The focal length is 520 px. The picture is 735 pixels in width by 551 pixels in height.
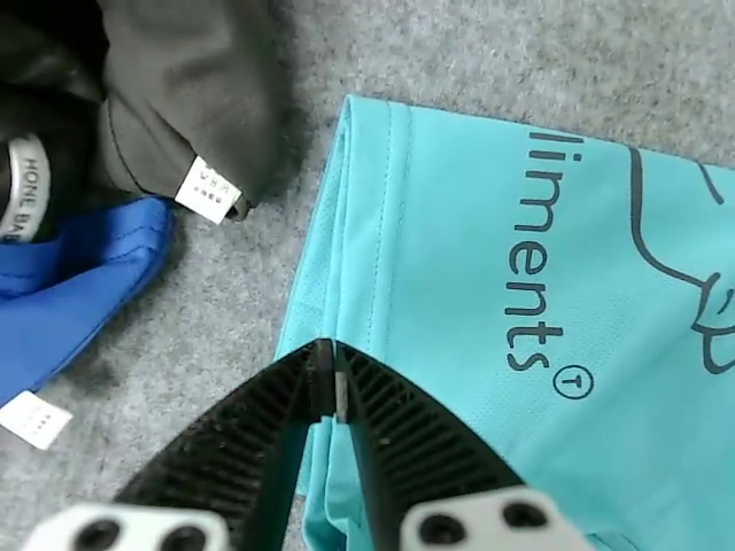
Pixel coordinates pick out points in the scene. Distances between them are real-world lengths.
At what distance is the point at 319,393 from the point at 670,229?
0.124m

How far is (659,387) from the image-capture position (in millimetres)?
170

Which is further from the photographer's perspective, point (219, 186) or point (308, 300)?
point (308, 300)

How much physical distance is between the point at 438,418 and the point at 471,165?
0.293 ft

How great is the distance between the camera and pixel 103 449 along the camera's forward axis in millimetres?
183

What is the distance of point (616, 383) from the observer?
0.550 feet

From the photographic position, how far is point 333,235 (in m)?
0.168

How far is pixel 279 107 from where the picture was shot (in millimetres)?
147

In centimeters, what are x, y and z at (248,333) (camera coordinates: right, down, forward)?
(-3.6, 2.3, 18.0)

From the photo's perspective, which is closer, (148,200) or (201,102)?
(201,102)

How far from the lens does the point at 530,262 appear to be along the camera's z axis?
6.49 inches

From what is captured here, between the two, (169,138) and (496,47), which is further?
(496,47)

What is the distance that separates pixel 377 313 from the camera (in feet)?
0.530

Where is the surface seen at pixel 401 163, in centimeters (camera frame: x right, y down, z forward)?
(1.5, -3.2, 16.2)

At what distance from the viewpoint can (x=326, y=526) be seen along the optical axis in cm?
17.1

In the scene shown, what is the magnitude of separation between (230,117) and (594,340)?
0.129 metres

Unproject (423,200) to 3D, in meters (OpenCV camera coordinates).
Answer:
(0.021, -0.021, 0.160)

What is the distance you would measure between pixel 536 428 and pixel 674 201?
8.4cm

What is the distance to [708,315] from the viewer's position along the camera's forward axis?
16.7 cm

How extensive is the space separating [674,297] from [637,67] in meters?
0.078

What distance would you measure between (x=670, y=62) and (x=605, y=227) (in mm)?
64
